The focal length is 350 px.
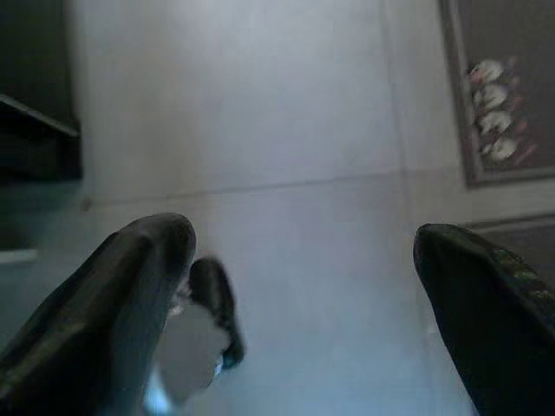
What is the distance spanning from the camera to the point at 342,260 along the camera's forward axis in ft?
2.049

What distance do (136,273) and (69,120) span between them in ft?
2.106

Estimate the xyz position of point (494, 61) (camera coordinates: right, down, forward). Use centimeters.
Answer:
(42.2, -27.4, 68.8)

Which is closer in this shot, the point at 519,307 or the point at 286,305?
the point at 519,307

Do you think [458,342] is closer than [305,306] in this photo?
Yes

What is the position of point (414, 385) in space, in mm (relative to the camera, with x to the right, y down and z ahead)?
(238, 318, 611)

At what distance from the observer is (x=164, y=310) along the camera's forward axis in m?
0.086

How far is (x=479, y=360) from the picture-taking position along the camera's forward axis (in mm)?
74

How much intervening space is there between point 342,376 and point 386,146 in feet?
1.376

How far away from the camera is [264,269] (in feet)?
2.038

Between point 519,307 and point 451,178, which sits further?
point 451,178

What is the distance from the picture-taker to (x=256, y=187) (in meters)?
0.643

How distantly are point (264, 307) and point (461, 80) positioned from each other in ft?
1.876

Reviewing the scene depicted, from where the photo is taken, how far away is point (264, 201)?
63.8 centimetres

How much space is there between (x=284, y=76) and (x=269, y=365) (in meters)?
0.528

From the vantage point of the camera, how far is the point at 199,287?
566 mm

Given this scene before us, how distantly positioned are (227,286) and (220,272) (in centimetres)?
2.6

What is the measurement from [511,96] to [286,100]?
1.416ft

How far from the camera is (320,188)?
2.112ft

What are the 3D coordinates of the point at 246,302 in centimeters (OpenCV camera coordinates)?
(-5.5, 17.4, 61.8)

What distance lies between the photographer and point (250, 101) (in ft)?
2.188
